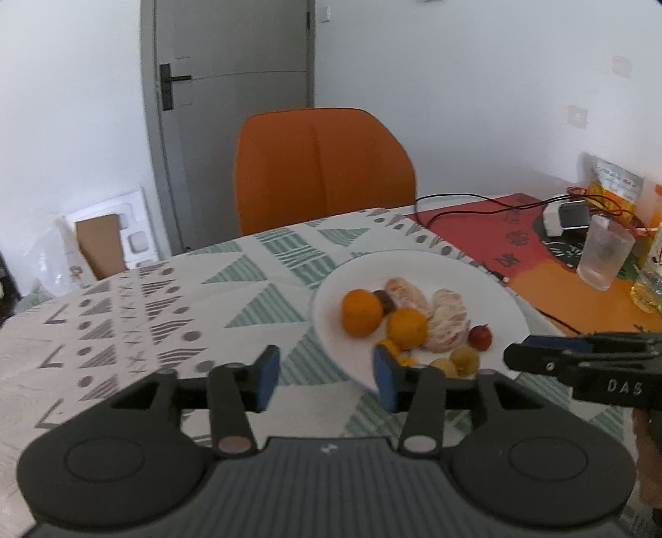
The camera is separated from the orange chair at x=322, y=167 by 76.0cm.
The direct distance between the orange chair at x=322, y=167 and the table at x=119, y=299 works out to 57.1cm.
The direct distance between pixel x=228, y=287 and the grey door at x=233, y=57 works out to 142.8cm.
